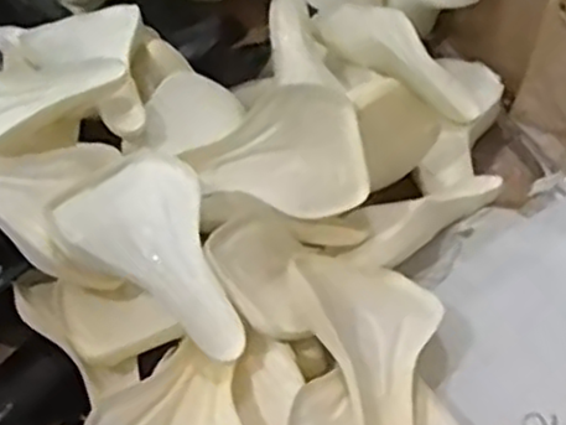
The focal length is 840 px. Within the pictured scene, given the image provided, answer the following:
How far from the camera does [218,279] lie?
731mm

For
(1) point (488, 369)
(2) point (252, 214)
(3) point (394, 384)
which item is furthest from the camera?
(2) point (252, 214)

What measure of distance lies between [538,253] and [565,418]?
0.614ft

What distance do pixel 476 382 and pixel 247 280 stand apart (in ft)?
0.73

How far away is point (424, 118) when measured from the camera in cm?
92.3

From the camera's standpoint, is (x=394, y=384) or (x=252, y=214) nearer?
(x=394, y=384)

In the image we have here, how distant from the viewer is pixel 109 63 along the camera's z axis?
2.820 ft

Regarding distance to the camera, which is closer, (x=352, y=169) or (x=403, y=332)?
(x=403, y=332)

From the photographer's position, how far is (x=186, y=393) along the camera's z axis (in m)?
0.69

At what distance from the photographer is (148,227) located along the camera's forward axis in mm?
762

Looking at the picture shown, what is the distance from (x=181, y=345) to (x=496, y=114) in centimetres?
52.4

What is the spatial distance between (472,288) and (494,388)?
11.8 cm

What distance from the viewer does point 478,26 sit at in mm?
1116

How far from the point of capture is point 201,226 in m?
0.76

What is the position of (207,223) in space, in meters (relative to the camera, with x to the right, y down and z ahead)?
(-0.068, 0.011, 0.756)

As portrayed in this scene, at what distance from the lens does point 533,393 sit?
704 millimetres

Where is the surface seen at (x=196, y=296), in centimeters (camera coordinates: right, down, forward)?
(-7.4, 7.3, 71.5)

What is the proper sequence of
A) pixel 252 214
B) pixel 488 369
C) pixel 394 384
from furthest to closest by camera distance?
pixel 252 214 → pixel 488 369 → pixel 394 384

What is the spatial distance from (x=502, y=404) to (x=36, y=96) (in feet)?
1.77

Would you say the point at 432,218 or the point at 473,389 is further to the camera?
the point at 432,218

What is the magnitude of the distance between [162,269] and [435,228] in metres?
0.29

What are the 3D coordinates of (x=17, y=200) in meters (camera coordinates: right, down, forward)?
(-0.242, -0.011, 0.769)

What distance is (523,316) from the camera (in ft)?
2.51
